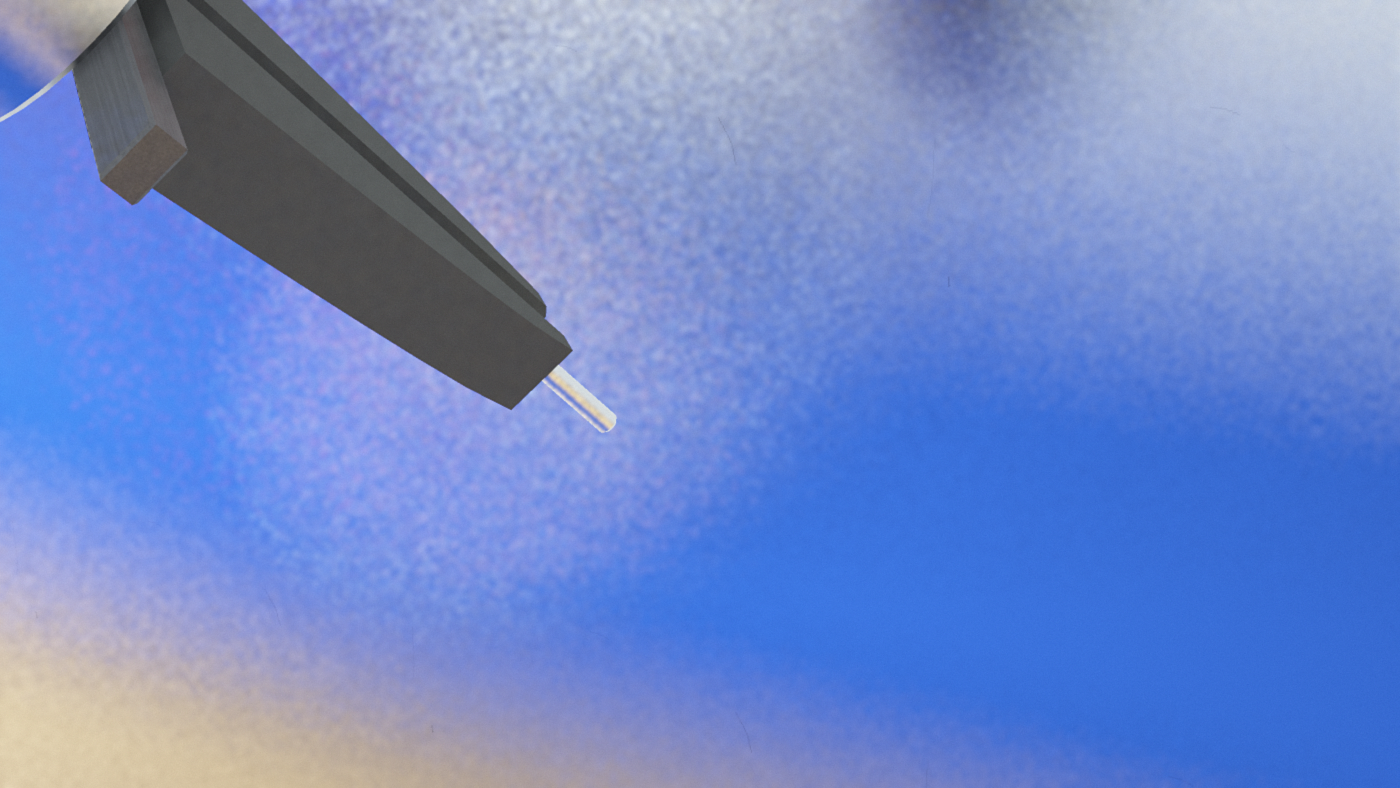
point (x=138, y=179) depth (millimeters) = 249
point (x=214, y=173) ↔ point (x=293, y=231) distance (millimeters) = 16
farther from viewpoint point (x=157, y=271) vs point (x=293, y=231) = point (x=157, y=271)
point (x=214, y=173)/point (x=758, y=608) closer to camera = point (x=214, y=173)
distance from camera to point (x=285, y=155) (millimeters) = 285
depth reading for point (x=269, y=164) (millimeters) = 285
